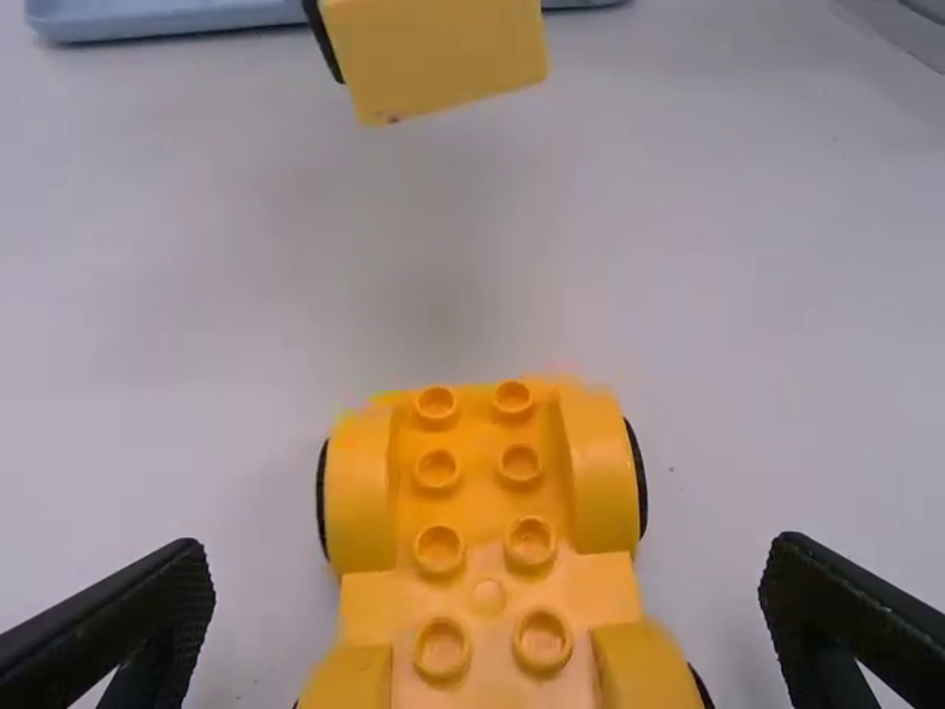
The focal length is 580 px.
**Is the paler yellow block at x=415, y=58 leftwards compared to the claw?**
yes

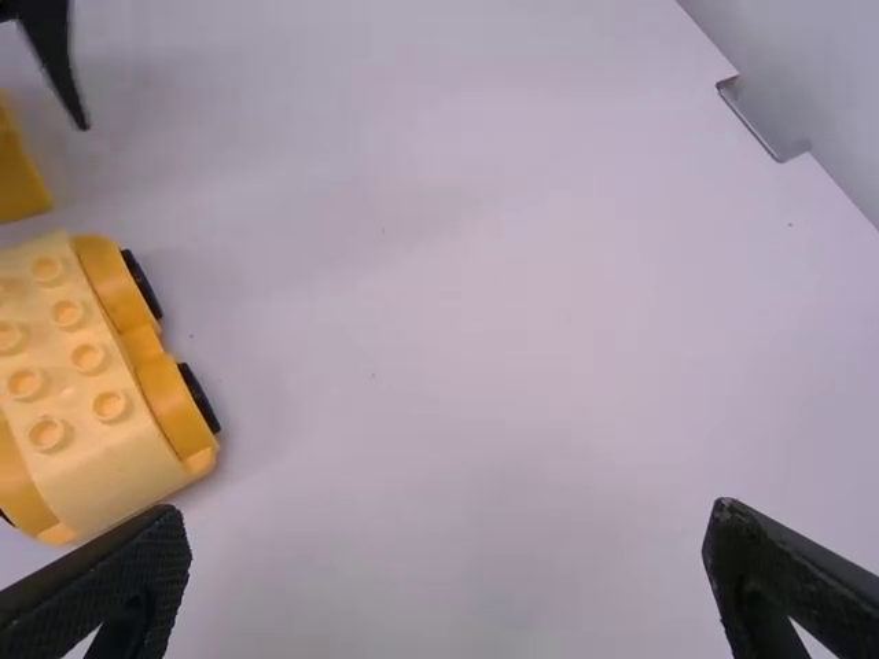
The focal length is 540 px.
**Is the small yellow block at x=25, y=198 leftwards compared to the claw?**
yes

